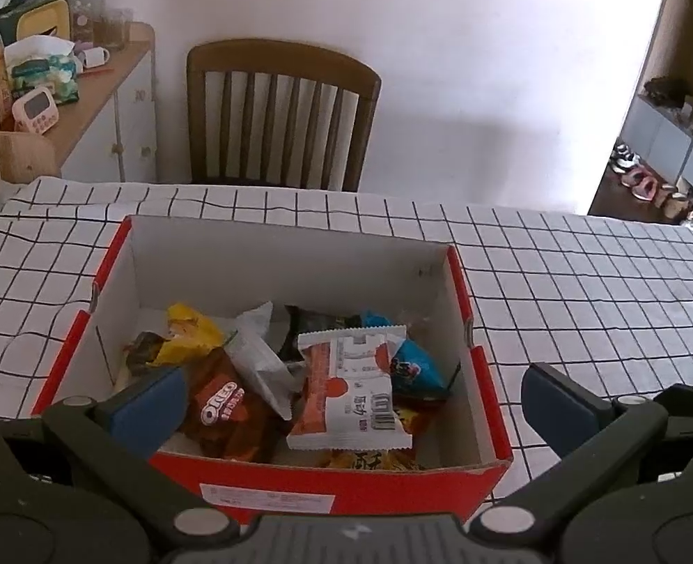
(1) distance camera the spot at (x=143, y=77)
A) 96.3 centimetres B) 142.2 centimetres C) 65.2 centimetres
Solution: A
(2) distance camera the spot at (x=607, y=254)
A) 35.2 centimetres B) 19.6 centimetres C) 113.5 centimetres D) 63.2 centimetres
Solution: D
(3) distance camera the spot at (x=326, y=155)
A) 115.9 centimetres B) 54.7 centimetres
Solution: A
